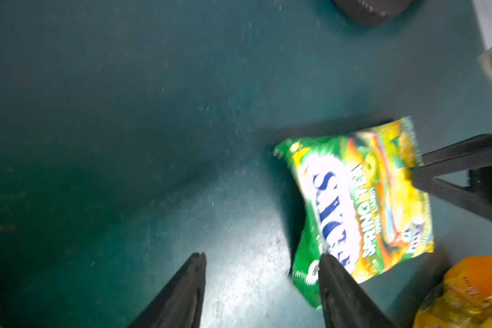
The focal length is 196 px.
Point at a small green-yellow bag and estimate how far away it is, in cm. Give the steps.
Position in the image: (358, 203)
Endpoints: (341, 134), (367, 279)
Size in the image = sqrt((367 - 341)^2 + (279 - 134)^2) = 147 px
Real size ≈ 10.8 cm
Depth = focal length * real size / size in the image = 196 * 10.8 / 147 = 14.4 cm
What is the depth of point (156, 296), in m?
0.07
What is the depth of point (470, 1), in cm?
26.6
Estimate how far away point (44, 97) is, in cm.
10.2
